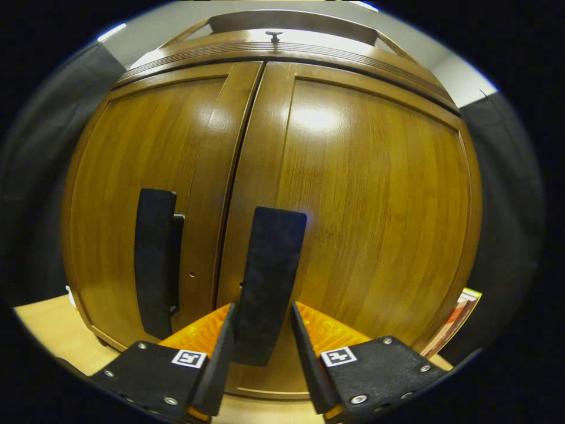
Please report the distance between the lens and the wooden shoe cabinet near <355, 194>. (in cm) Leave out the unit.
12.7
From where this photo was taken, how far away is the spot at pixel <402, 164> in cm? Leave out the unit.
12.7
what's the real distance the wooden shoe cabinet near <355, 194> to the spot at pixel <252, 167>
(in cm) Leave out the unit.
7.5
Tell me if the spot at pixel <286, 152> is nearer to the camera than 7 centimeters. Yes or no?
No.
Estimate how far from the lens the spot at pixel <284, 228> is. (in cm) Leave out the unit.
10.5
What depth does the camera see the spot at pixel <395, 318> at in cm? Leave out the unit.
12.1
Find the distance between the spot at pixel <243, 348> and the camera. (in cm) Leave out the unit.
10.1
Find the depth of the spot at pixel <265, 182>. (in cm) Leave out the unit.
12.7
